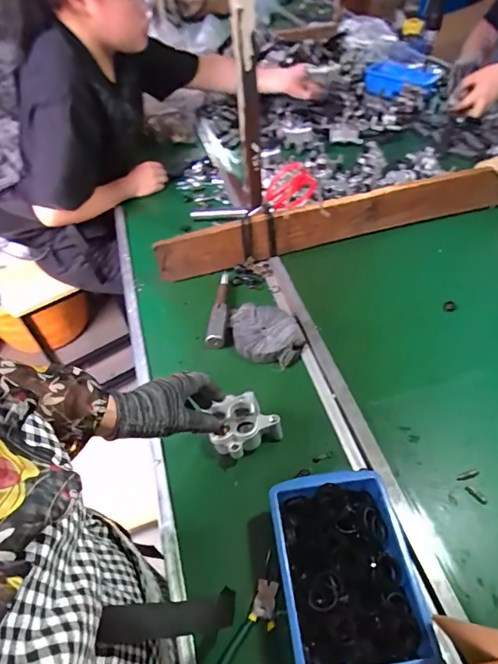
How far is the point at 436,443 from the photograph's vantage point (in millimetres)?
580

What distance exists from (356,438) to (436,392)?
0.545 feet

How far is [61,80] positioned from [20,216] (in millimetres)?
348

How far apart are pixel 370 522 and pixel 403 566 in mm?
55

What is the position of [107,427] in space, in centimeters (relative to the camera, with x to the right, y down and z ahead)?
(-13.6, 9.4, 41.7)

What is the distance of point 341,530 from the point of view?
1.532 ft

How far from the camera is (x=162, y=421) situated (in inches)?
17.18

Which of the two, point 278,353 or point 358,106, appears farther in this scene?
point 358,106

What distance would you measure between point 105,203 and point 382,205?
63.3 centimetres

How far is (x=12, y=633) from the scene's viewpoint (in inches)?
6.77

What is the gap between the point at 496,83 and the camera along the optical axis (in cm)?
119.8

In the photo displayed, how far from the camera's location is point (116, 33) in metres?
0.96

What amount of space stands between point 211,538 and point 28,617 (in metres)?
0.38

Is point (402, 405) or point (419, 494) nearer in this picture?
point (419, 494)

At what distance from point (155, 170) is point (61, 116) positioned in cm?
23.6

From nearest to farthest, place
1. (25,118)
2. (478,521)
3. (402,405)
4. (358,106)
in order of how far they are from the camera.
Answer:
(478,521)
(402,405)
(25,118)
(358,106)

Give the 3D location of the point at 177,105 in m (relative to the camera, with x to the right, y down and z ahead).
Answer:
(-0.219, -0.694, 1.424)

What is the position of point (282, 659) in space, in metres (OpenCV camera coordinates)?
(0.037, 0.358, 0.444)

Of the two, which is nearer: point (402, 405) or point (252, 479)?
point (252, 479)

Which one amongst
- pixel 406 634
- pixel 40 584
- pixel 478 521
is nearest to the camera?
pixel 40 584

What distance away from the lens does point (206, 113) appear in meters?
1.48

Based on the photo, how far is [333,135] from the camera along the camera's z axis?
122.0 centimetres

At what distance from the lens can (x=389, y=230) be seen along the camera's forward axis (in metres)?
0.93
